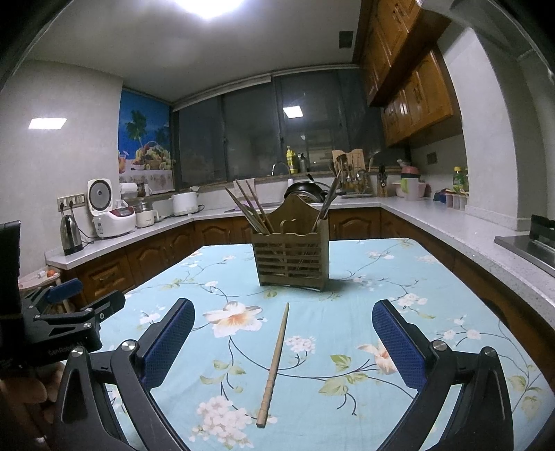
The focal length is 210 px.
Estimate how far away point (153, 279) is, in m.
0.49
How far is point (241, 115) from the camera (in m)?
2.04
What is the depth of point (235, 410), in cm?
15.4
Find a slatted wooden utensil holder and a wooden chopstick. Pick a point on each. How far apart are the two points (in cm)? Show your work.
Slatted wooden utensil holder: at (293, 256), depth ≈ 39.1 cm
Wooden chopstick: at (264, 406), depth ≈ 15.8 cm
Difference in the image plane ≈ 13.6 cm
Depth difference = 39.1 - 15.8 = 23.3 cm
Total distance = √(difference in the image plane² + depth difference²) = √(13.6² + 23.3²) = 27.0 cm
